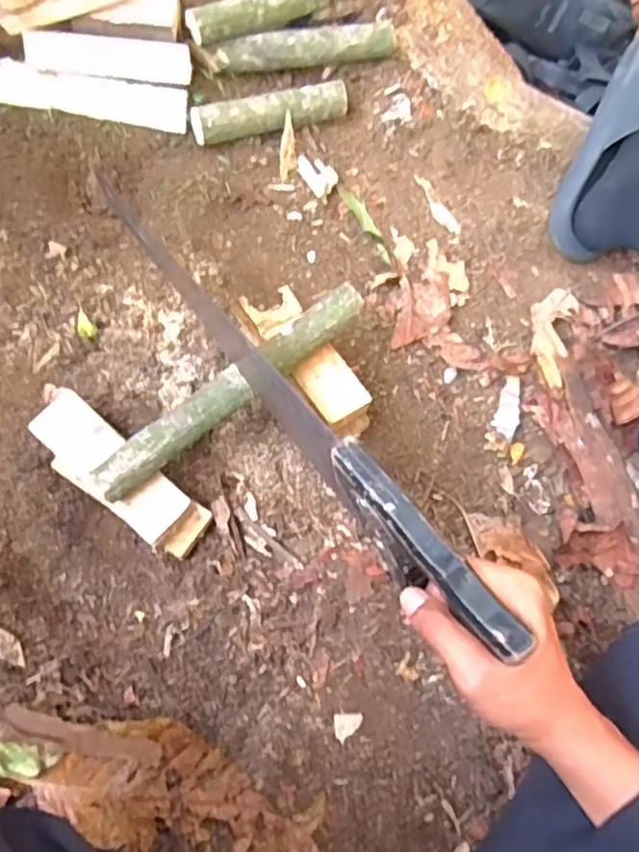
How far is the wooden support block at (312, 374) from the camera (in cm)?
63.6
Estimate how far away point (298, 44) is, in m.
0.70
